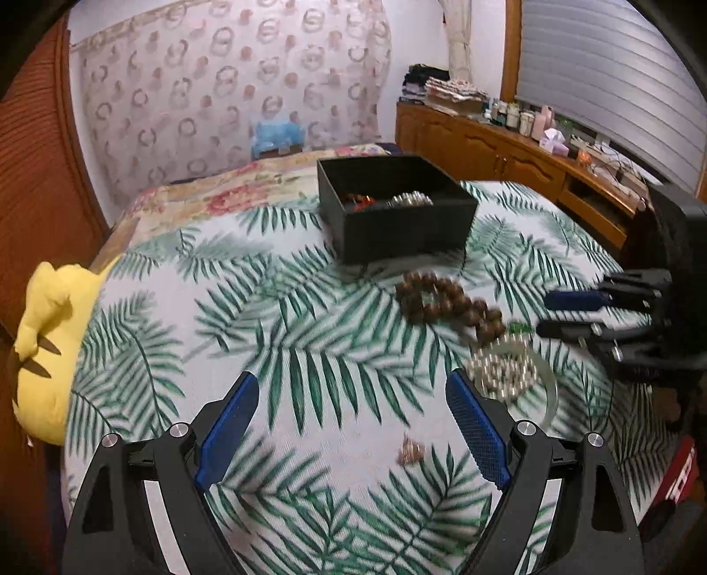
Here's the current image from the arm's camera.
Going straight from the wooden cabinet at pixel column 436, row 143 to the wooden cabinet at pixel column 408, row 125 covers 386 mm.
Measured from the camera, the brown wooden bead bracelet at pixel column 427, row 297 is 203 mm away.
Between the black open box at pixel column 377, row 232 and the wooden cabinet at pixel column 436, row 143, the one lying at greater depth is the wooden cabinet.
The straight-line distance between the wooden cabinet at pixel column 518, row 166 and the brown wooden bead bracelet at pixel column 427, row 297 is 1353 mm.
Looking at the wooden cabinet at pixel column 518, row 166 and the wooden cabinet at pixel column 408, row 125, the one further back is the wooden cabinet at pixel column 408, row 125.
